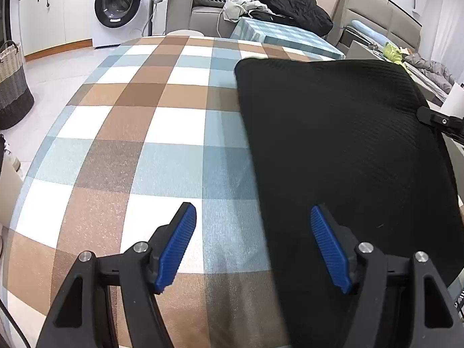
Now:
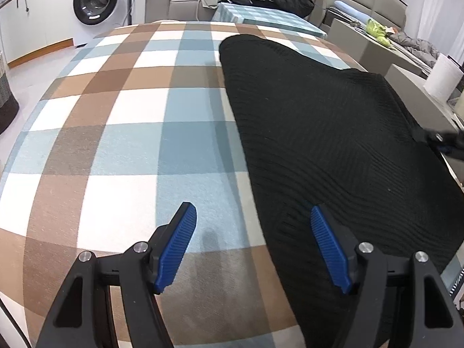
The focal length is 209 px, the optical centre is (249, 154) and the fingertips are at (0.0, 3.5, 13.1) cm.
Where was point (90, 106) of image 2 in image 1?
[123, 120]
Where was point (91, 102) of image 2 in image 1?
[124, 115]
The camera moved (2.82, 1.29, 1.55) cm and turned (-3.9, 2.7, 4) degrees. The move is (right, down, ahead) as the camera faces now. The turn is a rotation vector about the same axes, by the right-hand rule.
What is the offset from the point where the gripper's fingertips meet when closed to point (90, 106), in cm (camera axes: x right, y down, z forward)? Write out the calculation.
In image 1: (123, 120)
Lens distortion: too large to triangulate
Depth ≈ 19.9 cm
Right of the camera ≈ -19.8 cm
Down from the camera ≈ -5.9 cm
From the fingertips = (right, down, depth) − fingertips = (-19.8, -5.9, 19.9) − (0.0, 3.5, 13.1) = (-19.8, -9.4, 6.8) cm
Between the fingers? no
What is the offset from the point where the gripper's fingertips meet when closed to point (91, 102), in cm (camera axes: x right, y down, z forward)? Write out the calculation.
In image 1: (124, 115)
Lens distortion: too large to triangulate
Depth ≈ 20.5 cm
Right of the camera ≈ -20.4 cm
Down from the camera ≈ -6.7 cm
From the fingertips = (right, down, depth) − fingertips = (-20.4, -6.7, 20.5) − (0.0, 3.5, 13.1) = (-20.4, -10.2, 7.4) cm
Between the fingers? no
